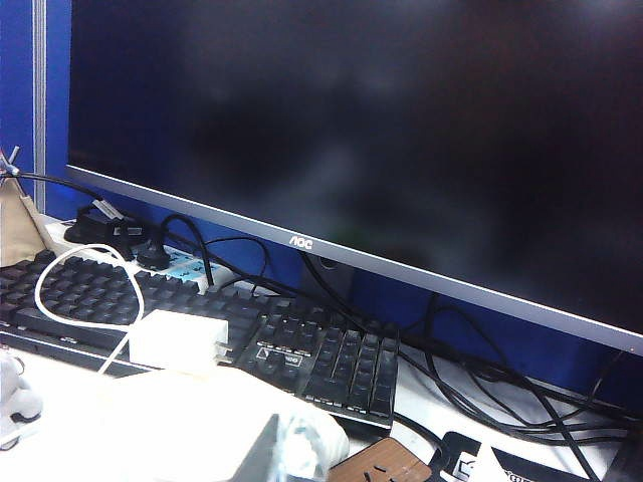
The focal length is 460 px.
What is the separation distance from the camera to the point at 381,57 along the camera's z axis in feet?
1.226

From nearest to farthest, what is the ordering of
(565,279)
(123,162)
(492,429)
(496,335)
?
(565,279) < (492,429) < (123,162) < (496,335)

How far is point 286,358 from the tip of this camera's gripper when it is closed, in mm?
342

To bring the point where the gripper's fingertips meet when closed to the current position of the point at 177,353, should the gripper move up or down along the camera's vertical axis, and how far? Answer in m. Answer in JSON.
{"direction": "down", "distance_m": 0.056}

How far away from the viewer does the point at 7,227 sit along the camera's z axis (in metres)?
0.509

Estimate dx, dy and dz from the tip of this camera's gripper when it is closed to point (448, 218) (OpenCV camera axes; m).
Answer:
(0.110, -0.055, 0.286)

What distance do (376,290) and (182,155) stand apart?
0.281 metres

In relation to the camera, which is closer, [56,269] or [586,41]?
[586,41]

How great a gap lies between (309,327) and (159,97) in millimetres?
281

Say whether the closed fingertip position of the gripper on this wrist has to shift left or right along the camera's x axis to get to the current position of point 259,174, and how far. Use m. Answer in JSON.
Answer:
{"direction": "left", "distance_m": 0.056}

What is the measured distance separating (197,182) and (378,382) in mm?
267

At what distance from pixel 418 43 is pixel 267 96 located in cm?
14.1

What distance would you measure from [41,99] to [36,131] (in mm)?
50

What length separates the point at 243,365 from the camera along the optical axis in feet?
1.349

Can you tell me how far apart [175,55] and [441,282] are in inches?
13.15

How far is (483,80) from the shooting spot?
13.76 inches

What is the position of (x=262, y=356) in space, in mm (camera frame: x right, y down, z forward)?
(-60, 110, 426)

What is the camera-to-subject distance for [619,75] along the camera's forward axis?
1.042 feet

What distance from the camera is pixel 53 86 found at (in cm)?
72.4

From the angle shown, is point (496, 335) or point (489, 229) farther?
point (496, 335)

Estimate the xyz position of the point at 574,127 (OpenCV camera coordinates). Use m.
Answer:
(0.180, -0.082, 0.334)

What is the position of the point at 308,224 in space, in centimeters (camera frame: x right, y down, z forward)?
(-1.7, -1.4, 43.2)

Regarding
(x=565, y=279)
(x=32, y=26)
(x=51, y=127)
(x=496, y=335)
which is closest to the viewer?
(x=565, y=279)

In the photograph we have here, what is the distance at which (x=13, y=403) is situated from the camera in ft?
1.123

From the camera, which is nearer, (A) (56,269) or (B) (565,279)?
(B) (565,279)

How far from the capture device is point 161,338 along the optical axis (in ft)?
1.237

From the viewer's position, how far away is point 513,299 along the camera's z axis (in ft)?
1.224
